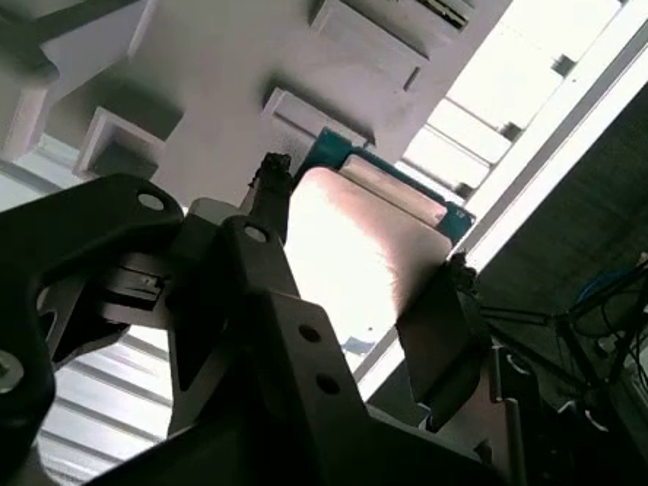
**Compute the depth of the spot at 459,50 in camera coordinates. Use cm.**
28.4 cm

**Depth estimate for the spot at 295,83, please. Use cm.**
29.3 cm

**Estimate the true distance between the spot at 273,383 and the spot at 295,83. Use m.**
0.237 m

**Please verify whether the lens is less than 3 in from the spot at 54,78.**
no

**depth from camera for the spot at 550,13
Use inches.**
11.2 in

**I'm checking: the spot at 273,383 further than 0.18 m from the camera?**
no

